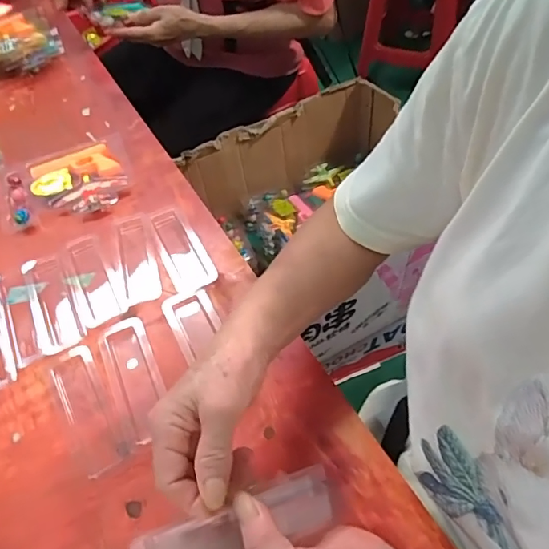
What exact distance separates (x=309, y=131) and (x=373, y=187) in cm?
64.0

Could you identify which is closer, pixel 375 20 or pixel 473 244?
pixel 473 244

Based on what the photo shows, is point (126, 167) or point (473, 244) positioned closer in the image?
point (473, 244)

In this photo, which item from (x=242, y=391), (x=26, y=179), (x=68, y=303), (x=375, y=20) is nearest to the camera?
(x=242, y=391)

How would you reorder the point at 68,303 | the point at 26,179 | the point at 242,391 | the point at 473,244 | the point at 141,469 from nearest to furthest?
1. the point at 473,244
2. the point at 242,391
3. the point at 141,469
4. the point at 68,303
5. the point at 26,179

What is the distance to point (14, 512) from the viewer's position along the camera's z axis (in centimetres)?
38.9

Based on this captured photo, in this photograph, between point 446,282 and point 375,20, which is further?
point 375,20

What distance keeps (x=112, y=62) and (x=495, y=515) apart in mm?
1107

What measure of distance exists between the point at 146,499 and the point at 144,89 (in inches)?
37.68

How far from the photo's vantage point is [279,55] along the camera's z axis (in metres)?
1.017

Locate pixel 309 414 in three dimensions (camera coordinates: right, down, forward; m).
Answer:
(0.031, 0.125, 0.420)

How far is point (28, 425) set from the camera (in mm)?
437

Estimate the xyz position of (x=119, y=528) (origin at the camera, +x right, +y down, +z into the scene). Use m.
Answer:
(-0.125, 0.204, 0.377)

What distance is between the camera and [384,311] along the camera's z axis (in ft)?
2.873

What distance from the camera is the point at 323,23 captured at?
0.914 metres

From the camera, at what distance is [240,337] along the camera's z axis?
32.3cm

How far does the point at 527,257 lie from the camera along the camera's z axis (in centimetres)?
23.7

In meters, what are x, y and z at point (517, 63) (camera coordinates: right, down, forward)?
(0.122, -0.106, 0.240)

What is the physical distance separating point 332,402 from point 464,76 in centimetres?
28.2

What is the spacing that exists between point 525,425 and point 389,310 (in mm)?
630

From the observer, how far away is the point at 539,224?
23.2 centimetres

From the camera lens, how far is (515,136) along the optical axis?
0.244 m

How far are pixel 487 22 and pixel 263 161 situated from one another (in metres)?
0.729
